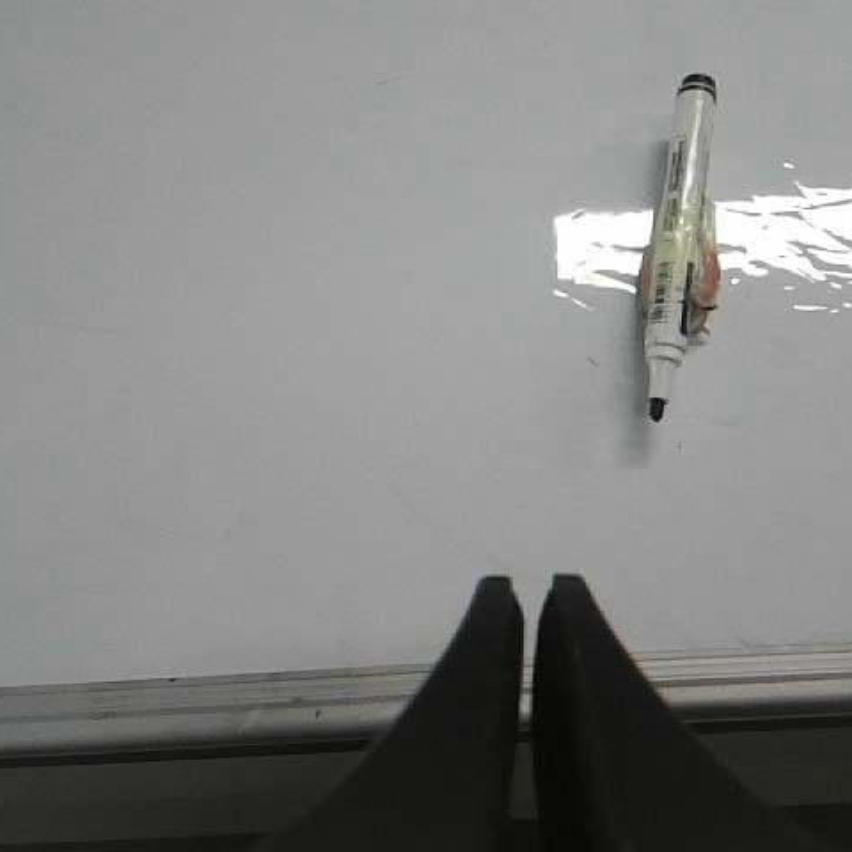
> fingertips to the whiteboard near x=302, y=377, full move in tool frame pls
left by 7.9 centimetres, down by 3.4 centimetres and forward by 20.0 centimetres
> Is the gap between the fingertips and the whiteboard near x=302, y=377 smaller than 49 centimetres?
yes
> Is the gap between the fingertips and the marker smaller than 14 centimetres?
no
